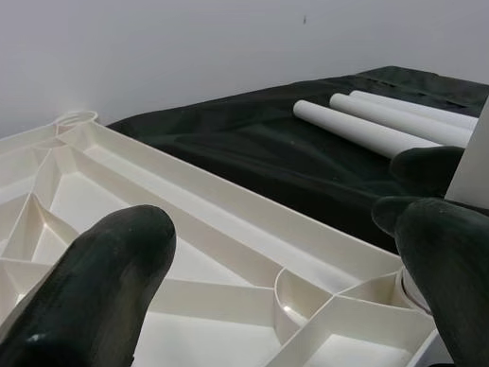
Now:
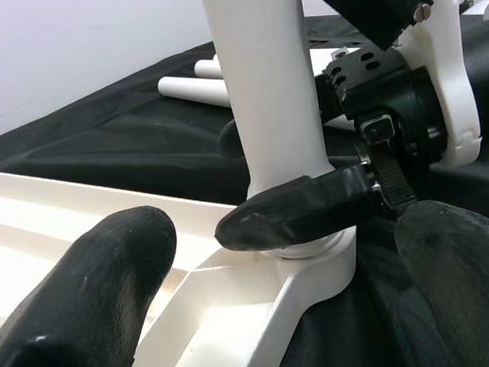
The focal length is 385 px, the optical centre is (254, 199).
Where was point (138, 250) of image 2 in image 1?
on the gripper
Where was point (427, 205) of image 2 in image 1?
on the gripper
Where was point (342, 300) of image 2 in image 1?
out of view
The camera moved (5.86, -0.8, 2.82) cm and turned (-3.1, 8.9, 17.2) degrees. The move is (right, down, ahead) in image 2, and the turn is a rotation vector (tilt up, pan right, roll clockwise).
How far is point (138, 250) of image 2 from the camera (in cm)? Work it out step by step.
In image 1: it moves with the camera, so can't triangulate
Depth by eye ≈ 7.9 cm
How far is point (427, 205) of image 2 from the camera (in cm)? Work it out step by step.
In image 1: it moves with the camera, so can't triangulate
Depth by eye ≈ 9.2 cm
